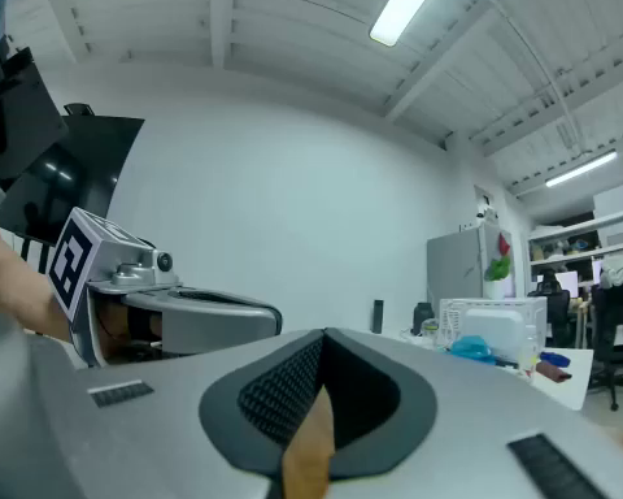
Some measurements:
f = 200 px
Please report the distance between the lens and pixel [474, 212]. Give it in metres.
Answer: about 1.51 m
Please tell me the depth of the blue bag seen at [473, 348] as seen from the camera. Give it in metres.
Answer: about 0.59 m
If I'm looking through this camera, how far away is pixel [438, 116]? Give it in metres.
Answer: about 1.56 m
